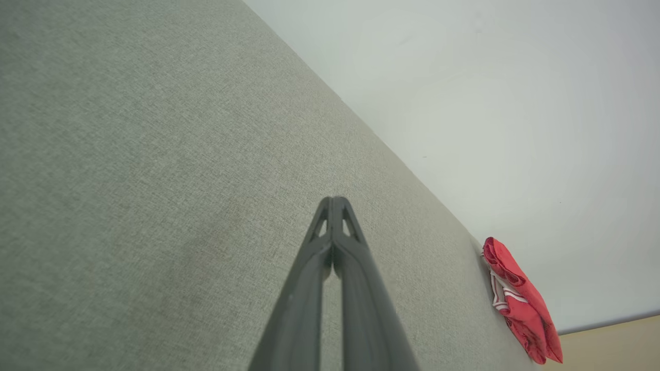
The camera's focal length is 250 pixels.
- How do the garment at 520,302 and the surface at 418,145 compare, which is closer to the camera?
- The garment at 520,302 is the nearer one.
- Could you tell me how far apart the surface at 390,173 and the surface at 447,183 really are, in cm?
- Best guess: 40.5 centimetres.
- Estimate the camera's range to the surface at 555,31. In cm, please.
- Roughly 44.0 centimetres from the viewpoint.
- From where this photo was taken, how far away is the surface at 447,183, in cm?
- Estimated at 69.8 centimetres.
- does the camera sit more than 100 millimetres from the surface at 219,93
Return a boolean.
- true
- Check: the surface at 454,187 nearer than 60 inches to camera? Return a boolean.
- true
